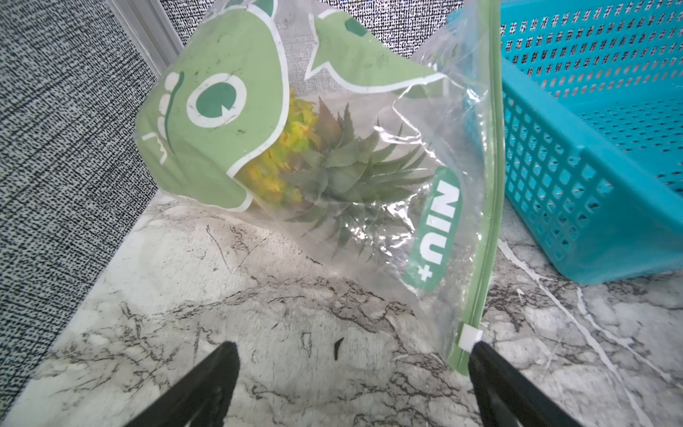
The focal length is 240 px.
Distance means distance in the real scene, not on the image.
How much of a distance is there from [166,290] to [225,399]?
16.2cm

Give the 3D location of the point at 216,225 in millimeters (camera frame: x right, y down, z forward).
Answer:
(-132, 7, 236)

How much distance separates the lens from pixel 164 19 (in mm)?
350

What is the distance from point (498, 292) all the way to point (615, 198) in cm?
8.9

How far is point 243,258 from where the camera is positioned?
21.2 centimetres

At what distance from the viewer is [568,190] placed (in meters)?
0.140

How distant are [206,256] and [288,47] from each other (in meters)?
0.175

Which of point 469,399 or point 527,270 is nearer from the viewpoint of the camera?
point 469,399

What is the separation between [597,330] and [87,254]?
0.465 metres

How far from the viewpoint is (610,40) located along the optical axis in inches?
10.27

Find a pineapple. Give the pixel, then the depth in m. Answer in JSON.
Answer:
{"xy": [292, 163], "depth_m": 0.152}

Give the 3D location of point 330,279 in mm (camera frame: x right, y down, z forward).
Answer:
(-15, 47, 192)

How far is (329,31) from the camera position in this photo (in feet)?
0.510

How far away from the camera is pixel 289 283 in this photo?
0.194m

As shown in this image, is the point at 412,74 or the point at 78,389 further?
the point at 78,389

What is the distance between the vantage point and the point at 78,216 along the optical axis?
0.847 ft

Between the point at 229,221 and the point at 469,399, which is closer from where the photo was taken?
the point at 469,399

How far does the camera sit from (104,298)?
0.201 meters
